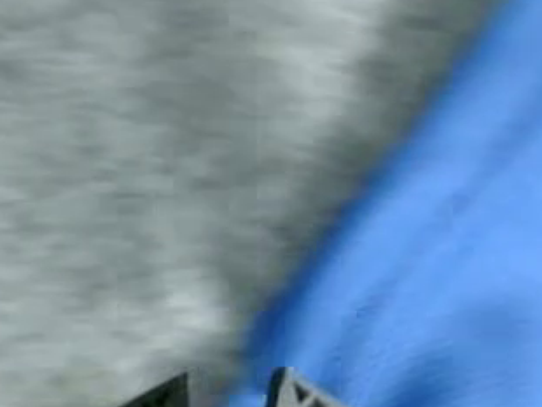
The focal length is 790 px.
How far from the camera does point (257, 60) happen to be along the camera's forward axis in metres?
0.14

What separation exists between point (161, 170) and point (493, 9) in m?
0.06

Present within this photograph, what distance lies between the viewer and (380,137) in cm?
14.4

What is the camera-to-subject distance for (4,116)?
138 millimetres

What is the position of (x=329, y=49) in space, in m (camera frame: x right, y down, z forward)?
(0.010, -0.026, 0.142)

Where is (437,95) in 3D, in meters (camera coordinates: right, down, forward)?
(0.029, -0.019, 0.144)

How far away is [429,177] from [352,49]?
2.6 centimetres

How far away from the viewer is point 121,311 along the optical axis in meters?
0.14

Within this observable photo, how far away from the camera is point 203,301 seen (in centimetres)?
14.5

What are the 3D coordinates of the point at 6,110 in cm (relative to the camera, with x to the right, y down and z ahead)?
(-4.6, -1.6, 13.8)

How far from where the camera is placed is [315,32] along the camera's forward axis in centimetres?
14.1

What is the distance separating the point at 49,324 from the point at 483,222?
3.10 inches

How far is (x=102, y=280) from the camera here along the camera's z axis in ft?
0.47

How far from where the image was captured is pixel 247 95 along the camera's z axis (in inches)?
5.57

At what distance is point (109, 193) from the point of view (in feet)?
0.46

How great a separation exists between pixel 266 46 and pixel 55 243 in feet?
0.17

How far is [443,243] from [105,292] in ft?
0.20

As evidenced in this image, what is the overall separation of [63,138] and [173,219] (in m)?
0.02
